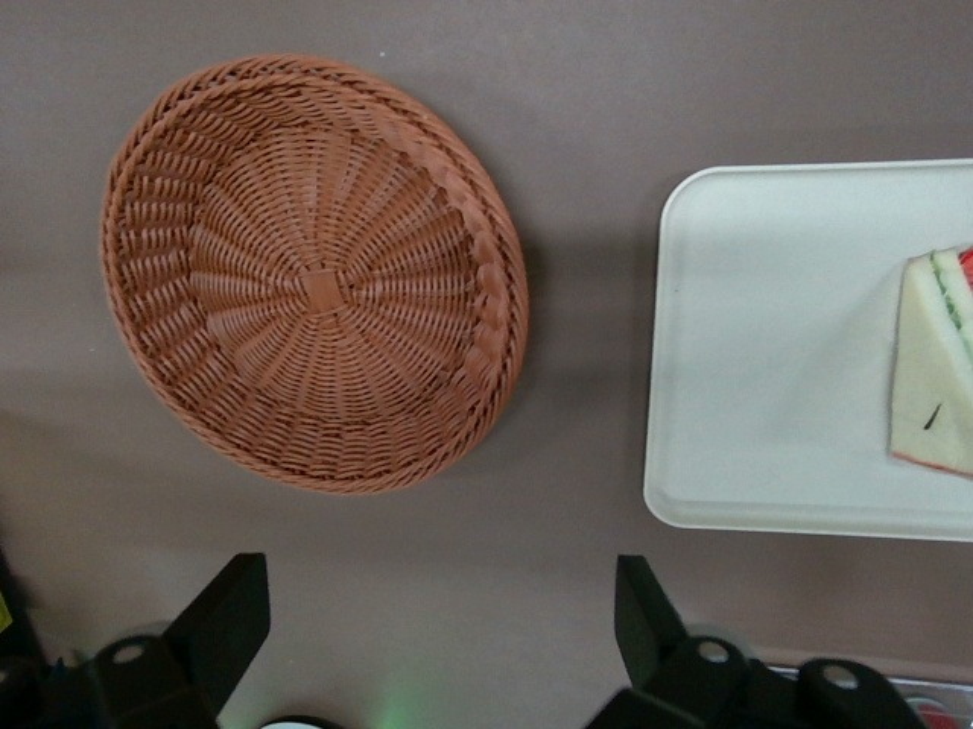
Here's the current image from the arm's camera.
* **Up or down in image to aim the fingers at the tray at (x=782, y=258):** up
* **fingertip-to-basket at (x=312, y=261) distance (millimetres):** 307
* **gripper approach offset of the tray (millimetres):** 235
